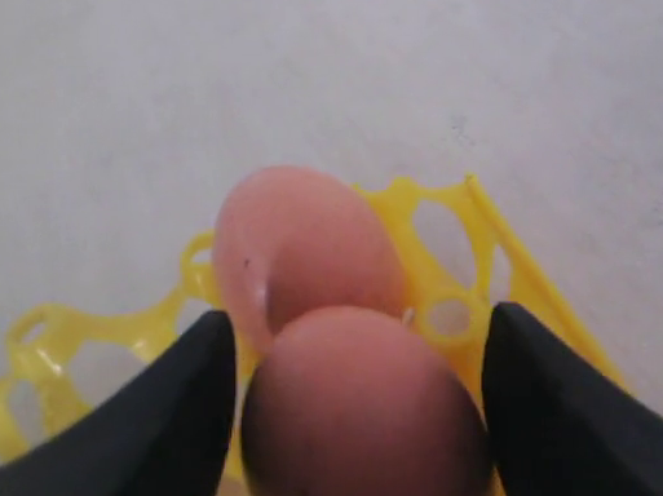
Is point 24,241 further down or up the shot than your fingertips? Up.
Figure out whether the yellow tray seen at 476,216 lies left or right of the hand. Right.
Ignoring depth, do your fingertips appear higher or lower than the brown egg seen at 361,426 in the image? Higher.
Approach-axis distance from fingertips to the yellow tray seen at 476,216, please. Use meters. 0.087 m.
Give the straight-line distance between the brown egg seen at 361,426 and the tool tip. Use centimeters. 2.7 cm.
